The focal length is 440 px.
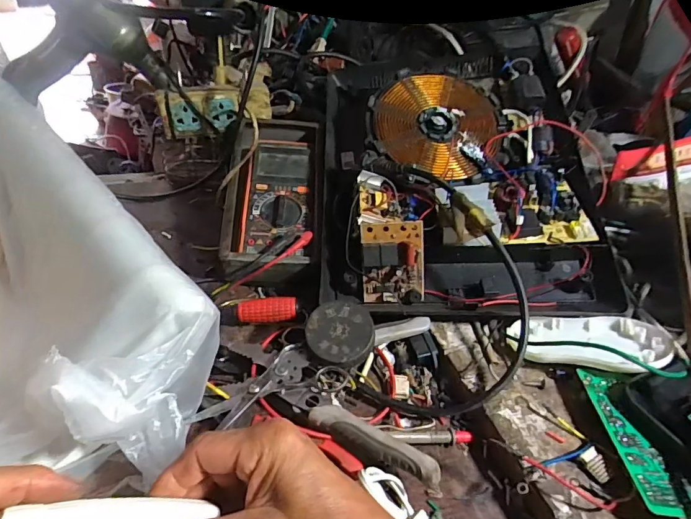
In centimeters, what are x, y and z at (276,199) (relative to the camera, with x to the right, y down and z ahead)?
(-7.8, -6.7, 49.1)

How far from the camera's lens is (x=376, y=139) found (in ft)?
1.60

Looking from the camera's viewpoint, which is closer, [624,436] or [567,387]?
[624,436]

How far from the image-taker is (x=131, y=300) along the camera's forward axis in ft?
0.94

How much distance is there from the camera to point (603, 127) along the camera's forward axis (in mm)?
711

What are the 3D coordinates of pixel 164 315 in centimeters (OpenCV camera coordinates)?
(-11.8, 3.6, 28.4)

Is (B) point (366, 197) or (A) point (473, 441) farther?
(B) point (366, 197)

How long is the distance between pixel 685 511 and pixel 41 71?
0.68 metres

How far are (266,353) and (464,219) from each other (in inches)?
8.34

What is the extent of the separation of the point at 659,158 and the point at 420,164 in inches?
11.56

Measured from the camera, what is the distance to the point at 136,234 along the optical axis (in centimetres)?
31.8

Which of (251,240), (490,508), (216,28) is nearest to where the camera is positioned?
(490,508)

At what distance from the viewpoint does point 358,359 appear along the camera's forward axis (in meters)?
0.36

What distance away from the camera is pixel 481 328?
0.41m

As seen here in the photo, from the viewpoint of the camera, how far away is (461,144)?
49.6 cm

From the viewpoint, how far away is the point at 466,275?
1.440 feet

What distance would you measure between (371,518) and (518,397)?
0.18m

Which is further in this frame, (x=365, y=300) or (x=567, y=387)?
(x=365, y=300)

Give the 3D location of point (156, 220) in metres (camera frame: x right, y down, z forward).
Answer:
(-0.242, -0.050, 0.559)

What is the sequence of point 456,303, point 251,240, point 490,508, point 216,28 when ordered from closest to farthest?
point 490,508 → point 456,303 → point 251,240 → point 216,28

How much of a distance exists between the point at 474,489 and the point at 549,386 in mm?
111

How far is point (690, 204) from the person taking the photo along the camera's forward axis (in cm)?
47.6

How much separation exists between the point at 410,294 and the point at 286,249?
13.3cm
